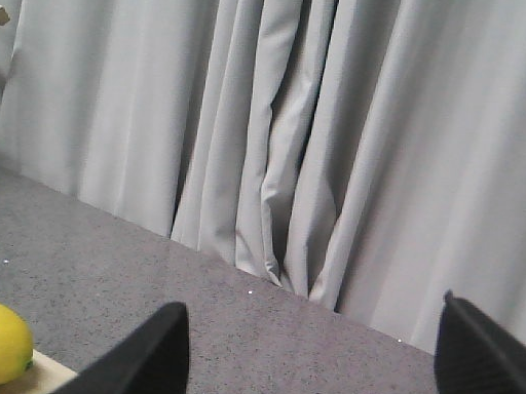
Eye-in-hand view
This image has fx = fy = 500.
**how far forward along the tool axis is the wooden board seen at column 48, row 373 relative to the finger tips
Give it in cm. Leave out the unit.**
25.9

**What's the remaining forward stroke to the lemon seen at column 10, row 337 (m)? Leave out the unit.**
0.234

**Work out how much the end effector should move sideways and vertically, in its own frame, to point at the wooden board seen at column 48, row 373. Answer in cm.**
23.0 to the left; 22.3 down

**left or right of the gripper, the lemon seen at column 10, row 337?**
left

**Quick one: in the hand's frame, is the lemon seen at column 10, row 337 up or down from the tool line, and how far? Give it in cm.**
16.7 down

